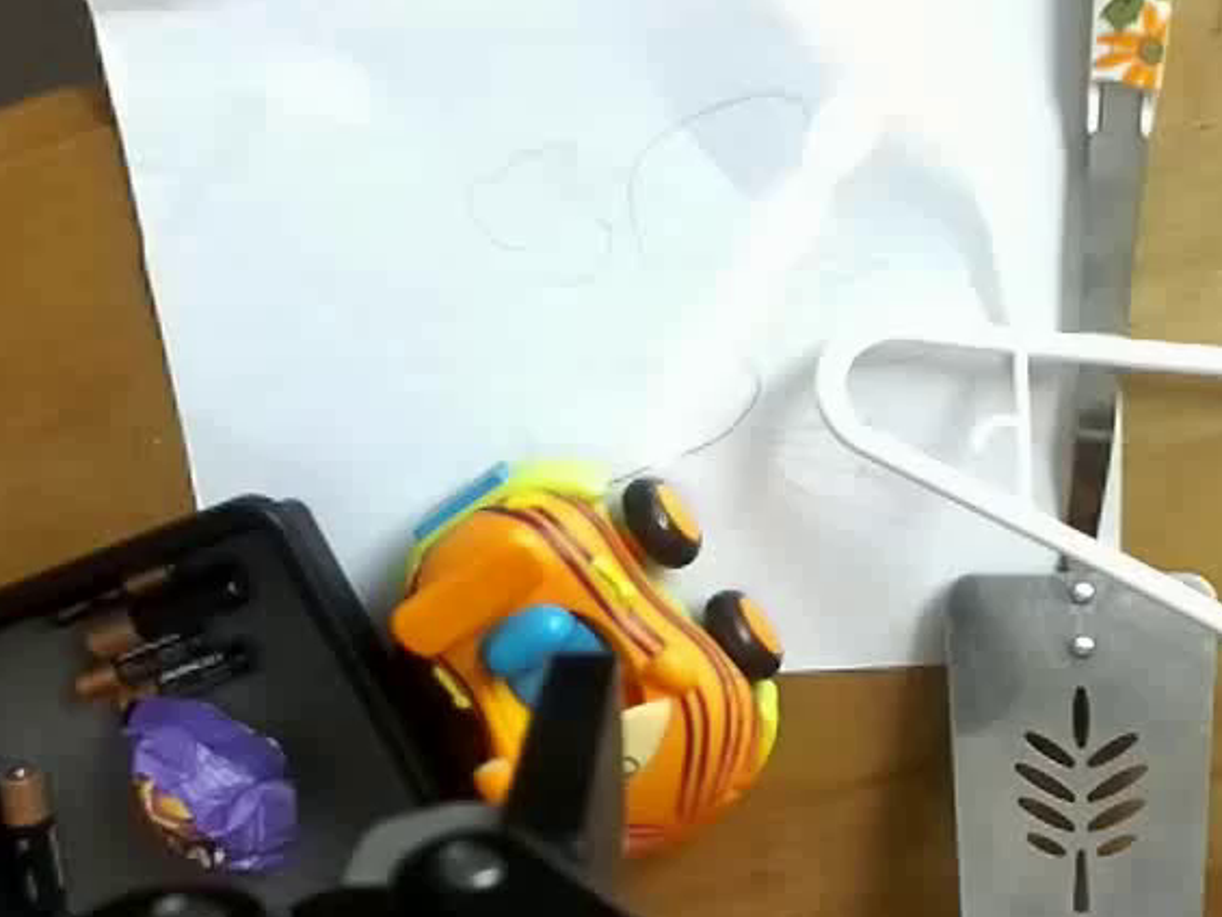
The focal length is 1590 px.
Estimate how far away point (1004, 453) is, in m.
0.464
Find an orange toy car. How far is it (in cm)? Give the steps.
Location: (535, 589)
Endpoints: (465, 487), (707, 820)
Apparent size = √((707 - 465)² + (820 - 487)²) = 412 px
Actual size ≈ 11.7 cm
Depth = focal length × actual size / apparent size = 1590 × 11.7 / 412 = 45.2 cm
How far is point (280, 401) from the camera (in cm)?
46.9
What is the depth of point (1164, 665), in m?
0.470
